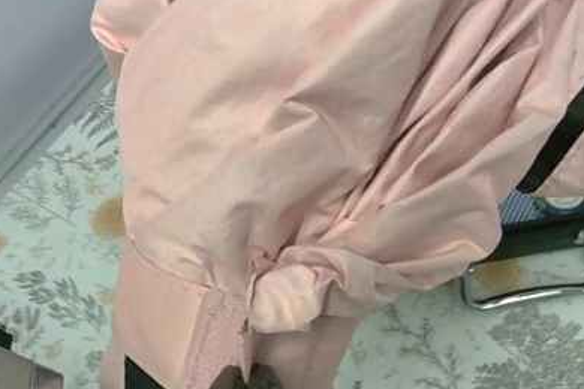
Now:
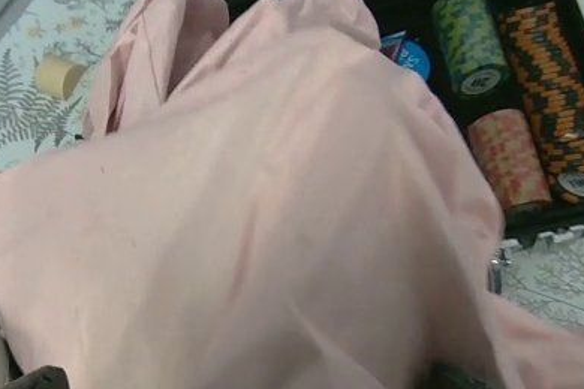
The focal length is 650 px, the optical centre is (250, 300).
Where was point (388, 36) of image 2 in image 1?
hidden
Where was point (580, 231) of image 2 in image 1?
out of view
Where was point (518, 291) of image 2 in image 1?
out of view
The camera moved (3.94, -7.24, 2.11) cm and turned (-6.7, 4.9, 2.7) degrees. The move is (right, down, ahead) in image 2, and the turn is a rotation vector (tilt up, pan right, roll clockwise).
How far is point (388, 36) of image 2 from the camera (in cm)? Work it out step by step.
Match in image 1: hidden, so can't triangulate
Depth ≈ 47.4 cm
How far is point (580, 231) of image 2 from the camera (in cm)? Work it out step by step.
Match in image 1: out of view, so can't triangulate
Depth ≈ 40.3 cm
